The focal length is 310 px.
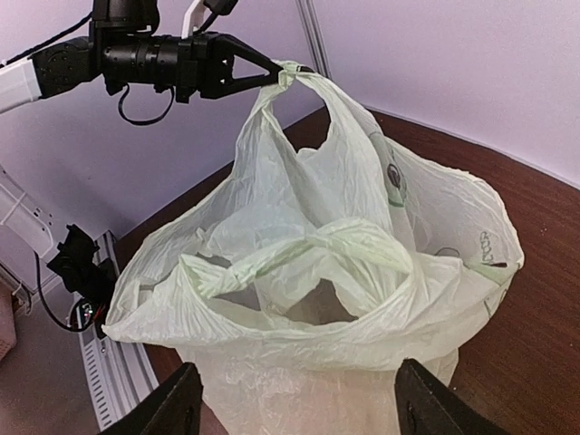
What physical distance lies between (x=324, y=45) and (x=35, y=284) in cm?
100.1

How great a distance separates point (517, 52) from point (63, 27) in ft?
2.78

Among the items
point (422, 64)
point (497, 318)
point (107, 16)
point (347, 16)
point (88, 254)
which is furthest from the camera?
point (347, 16)

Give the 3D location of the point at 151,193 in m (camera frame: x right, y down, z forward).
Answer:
(-0.346, -0.054, 0.691)

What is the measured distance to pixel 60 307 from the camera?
0.51 meters

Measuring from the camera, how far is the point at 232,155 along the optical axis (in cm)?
79.4

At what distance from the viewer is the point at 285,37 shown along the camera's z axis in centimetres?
73.7

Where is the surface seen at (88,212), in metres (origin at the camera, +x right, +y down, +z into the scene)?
(-0.479, -0.008, 0.605)

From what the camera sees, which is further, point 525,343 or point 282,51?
point 282,51

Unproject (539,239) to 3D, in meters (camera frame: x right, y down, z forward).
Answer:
(0.363, 0.035, 0.354)

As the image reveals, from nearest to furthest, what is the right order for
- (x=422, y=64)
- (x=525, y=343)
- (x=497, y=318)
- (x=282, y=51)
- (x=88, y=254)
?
(x=525, y=343) → (x=497, y=318) → (x=88, y=254) → (x=422, y=64) → (x=282, y=51)

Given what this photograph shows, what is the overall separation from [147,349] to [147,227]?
12.34 inches

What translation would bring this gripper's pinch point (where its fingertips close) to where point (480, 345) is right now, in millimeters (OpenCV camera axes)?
(214, 96, 197)

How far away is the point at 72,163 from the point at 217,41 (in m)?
0.49

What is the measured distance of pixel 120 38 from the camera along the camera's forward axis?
10.37 inches

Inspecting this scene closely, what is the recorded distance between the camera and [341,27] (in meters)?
0.67

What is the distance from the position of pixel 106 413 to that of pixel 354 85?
2.937 ft

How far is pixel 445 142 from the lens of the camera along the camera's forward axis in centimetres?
57.2

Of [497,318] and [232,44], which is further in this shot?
[497,318]

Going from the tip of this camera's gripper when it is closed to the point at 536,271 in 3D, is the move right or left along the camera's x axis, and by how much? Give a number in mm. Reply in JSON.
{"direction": "right", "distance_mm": 329}

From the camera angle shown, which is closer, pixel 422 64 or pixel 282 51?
pixel 422 64

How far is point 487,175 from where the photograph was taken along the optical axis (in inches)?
18.67

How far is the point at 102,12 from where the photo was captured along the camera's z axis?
232 millimetres

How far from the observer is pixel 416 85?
610 mm

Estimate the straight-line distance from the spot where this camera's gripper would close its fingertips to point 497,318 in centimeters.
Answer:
33.1

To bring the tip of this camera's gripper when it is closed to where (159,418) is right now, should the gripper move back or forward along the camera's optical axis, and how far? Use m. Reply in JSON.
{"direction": "back", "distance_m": 0.031}

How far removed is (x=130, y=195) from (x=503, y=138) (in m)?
0.82
